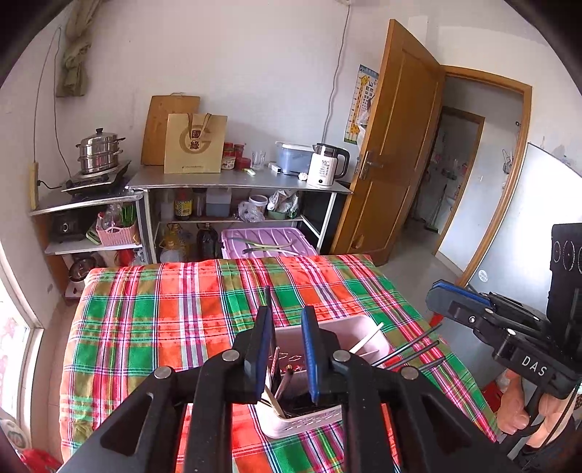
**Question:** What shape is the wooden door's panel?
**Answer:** A tall rectangle

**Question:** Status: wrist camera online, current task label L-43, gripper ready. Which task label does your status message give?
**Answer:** The current task label is L-43.

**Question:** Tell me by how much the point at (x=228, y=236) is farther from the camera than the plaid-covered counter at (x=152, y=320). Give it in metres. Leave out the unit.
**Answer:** 1.00

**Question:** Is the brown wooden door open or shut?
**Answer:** Open

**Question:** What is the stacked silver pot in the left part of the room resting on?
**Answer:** The silver pot is resting on a stove-like burner on the metal stand.

